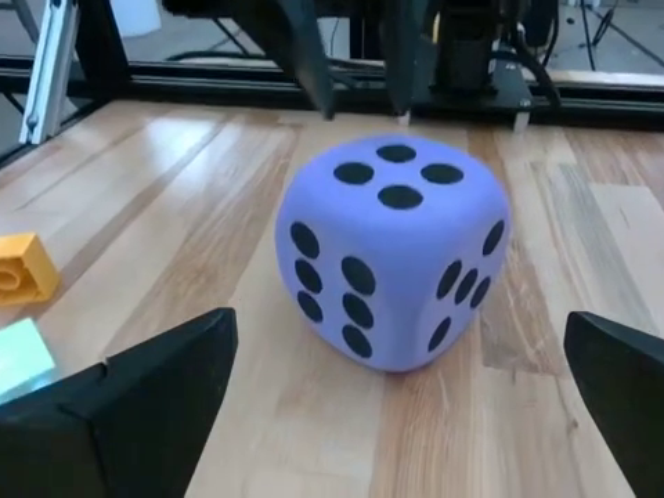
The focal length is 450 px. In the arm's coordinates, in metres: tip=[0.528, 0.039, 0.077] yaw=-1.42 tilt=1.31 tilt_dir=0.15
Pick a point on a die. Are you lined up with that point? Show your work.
Die: pixel (393, 222)
Spot straight below the gripper: below the picture
Gap right in the picture ≈ 0.000 m
Gap up in the picture ≈ 0.055 m
Picture right, in the arm's axes = (cos(yaw), sin(yaw)) = (cos(-1.42), sin(-1.42)) = (0.150, -0.989)
Picture up, in the arm's axes = (-sin(yaw), cos(yaw)) = (0.989, 0.150)
Move = gap right * picture right + gap up * picture up = 0.000 * (0.150, -0.989) + 0.055 * (0.989, 0.150) = (0.054, 0.008) m
Goal = tip + move = (0.528, 0.039) + (0.054, 0.008) = (0.582, 0.047) m
Length of the move = sqrt(0.054^2 + 0.008^2) = 0.055 m
Lined up (within 0.02 m)? 0.055 >= 0.02, so no
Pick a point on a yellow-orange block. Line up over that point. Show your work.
Yellow-orange block: pixel (6, 269)
Spot straight below the gripper: below the picture
Gap right in the picture ≈ -0.186 m
Gap up in the picture ≈ 0.096 m
Picture right, in the arm's axes = (cos(yaw), sin(yaw)) = (cos(-1.42), sin(-1.42)) = (0.150, -0.989)
Picture up, in the arm's axes = (-sin(yaw), cos(yaw)) = (0.989, 0.150)
Move = gap right * picture right + gap up * picture up = -0.186 * (0.150, -0.989) + 0.096 * (0.989, 0.150) = (0.067, 0.198) m
Goal = tip + move = (0.528, 0.039) + (0.067, 0.198) = (0.595, 0.237) m
Length of the move = sqrt(0.067^2 + 0.198^2) = 0.209 m
Lined up before the move (within 0.02 m)? 0.209 >= 0.02, so no
